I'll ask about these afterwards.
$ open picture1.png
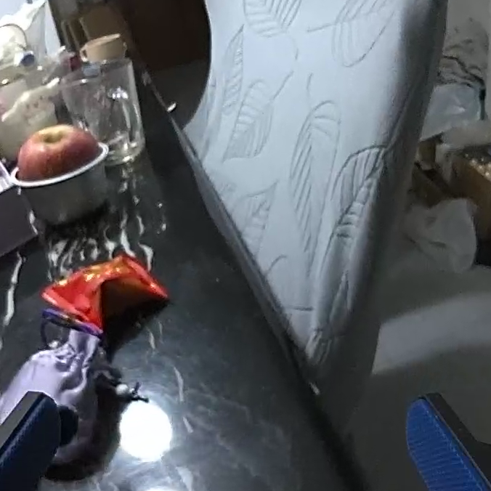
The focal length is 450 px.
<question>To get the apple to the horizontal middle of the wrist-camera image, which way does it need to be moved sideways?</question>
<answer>Right.</answer>
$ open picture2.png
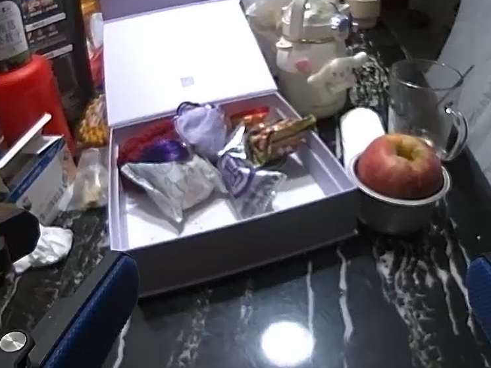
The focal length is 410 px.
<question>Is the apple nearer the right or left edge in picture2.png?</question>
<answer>Right.</answer>
